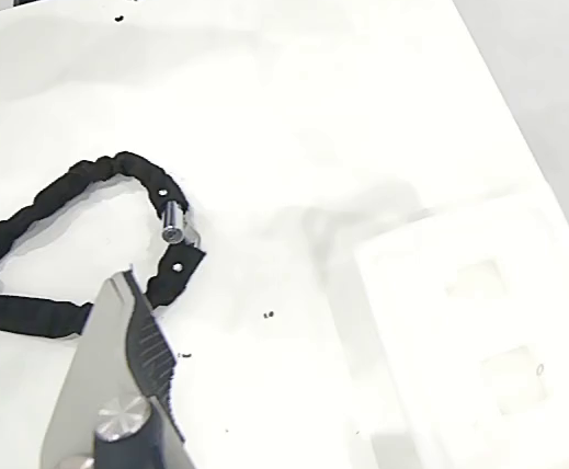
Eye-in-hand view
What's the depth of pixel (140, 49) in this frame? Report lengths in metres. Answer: 0.653 m.
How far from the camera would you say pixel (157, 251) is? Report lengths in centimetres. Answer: 55.2 cm.
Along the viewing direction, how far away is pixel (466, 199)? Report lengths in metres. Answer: 0.500 m.
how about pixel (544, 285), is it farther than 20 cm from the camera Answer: Yes.
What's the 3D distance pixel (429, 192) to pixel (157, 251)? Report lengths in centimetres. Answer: 27.2 cm.
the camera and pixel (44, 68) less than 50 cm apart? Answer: No.
